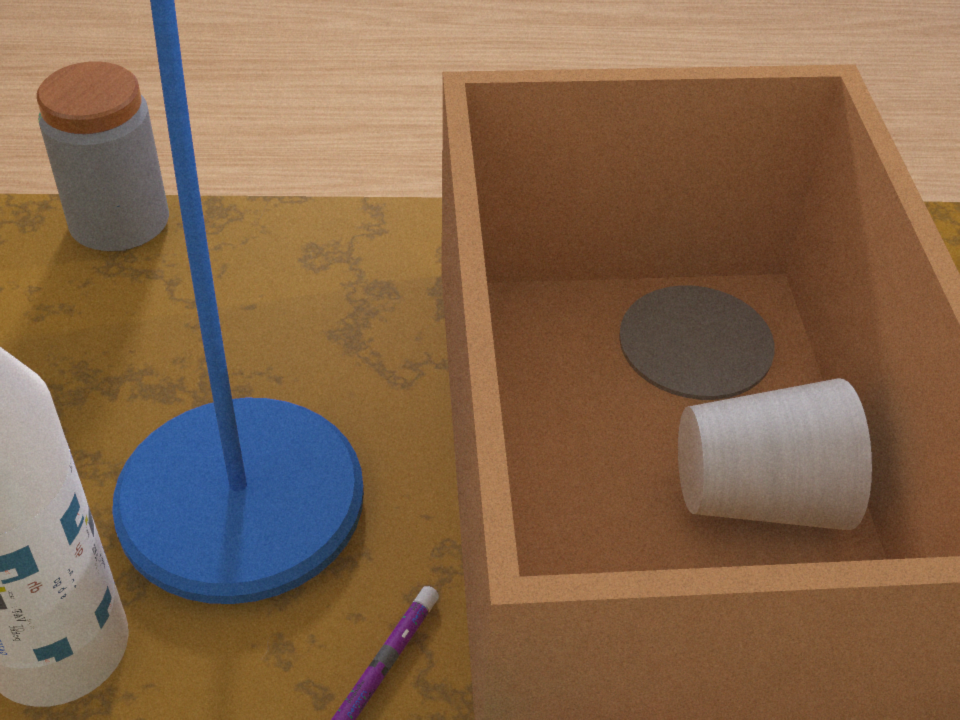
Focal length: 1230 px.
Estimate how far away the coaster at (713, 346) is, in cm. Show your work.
Actual size ~ 10.4 cm
Edges: (621, 323), (772, 361)
Apparent size = sqrt((772 - 621)**2 + (361 - 323)**2) = 156 px
Distance from the camera = focal length * actual size / apparent size = 1230 * 10.4 / 156 = 82.0 cm
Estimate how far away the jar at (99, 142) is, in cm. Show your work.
Actual size ~ 13.1 cm
Edges: (80, 63), (126, 249)
Apparent size = sqrt((126 - 80)**2 + (249 - 63)**2) = 192 px
Distance from the camera = focal length * actual size / apparent size = 1230 * 13.1 / 192 = 83.9 cm
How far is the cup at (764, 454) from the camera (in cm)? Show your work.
Actual size ~ 10.9 cm
Edges: (678, 454), (870, 454)
Apparent size = 870 - 678 = 192 px
Distance from the camera = focal length * actual size / apparent size = 1230 * 10.9 / 192 = 69.8 cm
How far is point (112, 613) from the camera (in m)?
0.643
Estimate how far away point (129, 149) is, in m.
0.830
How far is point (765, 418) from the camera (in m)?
0.686
